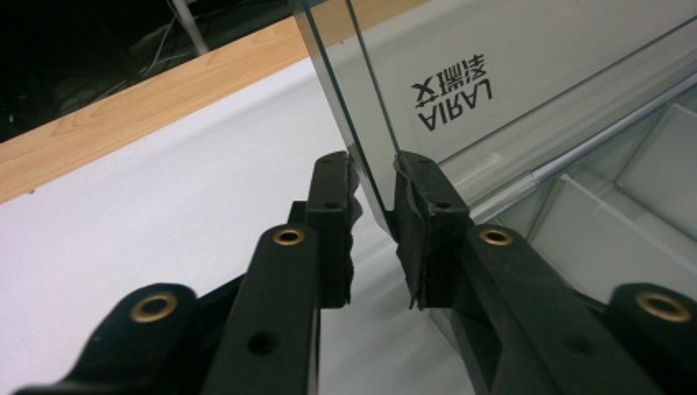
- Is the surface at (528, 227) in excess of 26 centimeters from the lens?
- no
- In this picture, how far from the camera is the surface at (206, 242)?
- 15.8 centimeters
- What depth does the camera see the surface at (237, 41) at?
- 29.8 centimeters
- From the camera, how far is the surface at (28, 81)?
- 137.7 centimeters
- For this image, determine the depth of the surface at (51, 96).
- 146.1 centimeters
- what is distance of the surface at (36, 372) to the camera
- 13.3 centimeters
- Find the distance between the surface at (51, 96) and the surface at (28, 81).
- 9.2 centimeters
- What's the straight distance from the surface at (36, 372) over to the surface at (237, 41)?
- 25.7 centimeters
